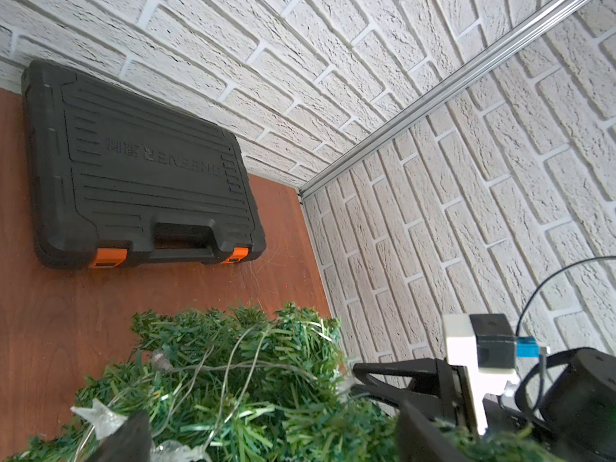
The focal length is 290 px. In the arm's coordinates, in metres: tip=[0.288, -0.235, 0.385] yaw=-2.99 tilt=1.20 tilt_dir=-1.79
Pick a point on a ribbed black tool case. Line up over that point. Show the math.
Ribbed black tool case: pixel (139, 175)
Spot straight below the gripper: (47, 446)
Error right in the image ≈ -0.014 m, after correcting for the viewing angle (in raw pixels, the point is right of the landing spot)
Error up in the image ≈ 0.319 m
Image right, in the arm's axes = (cos(yaw), sin(yaw)) = (cos(-2.99), sin(-2.99)) = (-0.989, -0.151)
Image up, in the arm's axes = (-sin(yaw), cos(yaw)) = (0.151, -0.989)
Move = error right · image right + error up · image up = -0.014 · (-0.989, -0.151) + 0.319 · (0.151, -0.989) = (0.062, -0.313) m
New position = tip + move = (0.288, -0.235) + (0.062, -0.313) = (0.350, -0.548) m
Length of the move = √(0.062² + (-0.313)²) = 0.319 m
Lined up already (within 0.02 m)? 0.319 ≥ 0.02, so no
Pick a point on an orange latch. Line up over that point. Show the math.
Orange latch: pixel (110, 257)
Spot straight below the gripper: (47, 446)
Error right in the image ≈ -0.012 m, after correcting for the viewing angle (in raw pixels, the point is right of the landing spot)
Error up in the image ≈ 0.195 m
Image right, in the arm's axes = (cos(yaw), sin(yaw)) = (cos(-2.99), sin(-2.99)) = (-0.989, -0.151)
Image up, in the arm's axes = (-sin(yaw), cos(yaw)) = (0.151, -0.989)
Move = error right · image right + error up · image up = -0.012 · (-0.989, -0.151) + 0.195 · (0.151, -0.989) = (0.041, -0.191) m
New position = tip + move = (0.288, -0.235) + (0.041, -0.191) = (0.329, -0.426) m
Length of the move = √(0.041² + (-0.191)²) = 0.195 m
Lined up already (within 0.02 m)? 0.195 ≥ 0.02, so no
